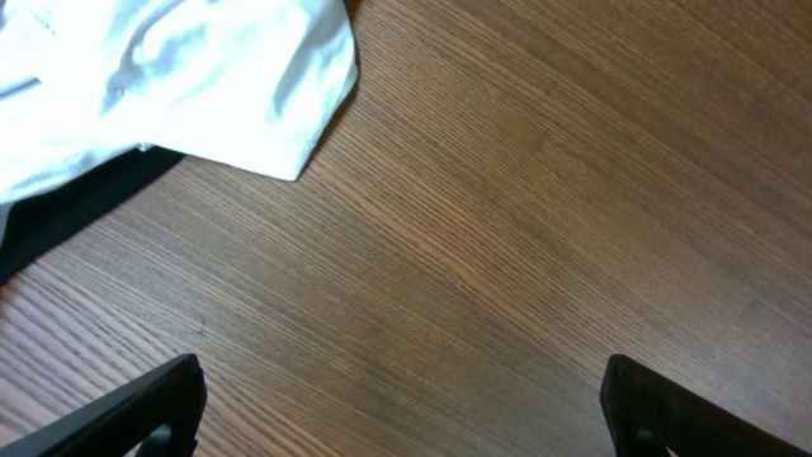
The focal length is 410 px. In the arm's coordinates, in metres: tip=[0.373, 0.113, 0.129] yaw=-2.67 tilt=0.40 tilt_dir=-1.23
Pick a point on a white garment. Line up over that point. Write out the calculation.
White garment: at (192, 76)
Where the gripper would land: (391, 274)
Offset right in the image ≈ -0.095 m
Offset up in the image ≈ 0.099 m
Image right, in the arm's axes = (cos(yaw), sin(yaw)) = (cos(-2.67), sin(-2.67)) = (-0.891, -0.454)
Image up, in the arm's axes = (-sin(yaw), cos(yaw)) = (0.454, -0.891)
Move = offset right × image right + offset up × image up = -0.095 × (-0.891, -0.454) + 0.099 × (0.454, -0.891) = (0.130, -0.045) m
New position = tip + move = (0.373, 0.113) + (0.130, -0.045) = (0.503, 0.068) m
Length of the move = √(0.130² + (-0.045)²) = 0.138 m
Lined up to begin with (within 0.02 m)? 0.138 ≥ 0.02, so no
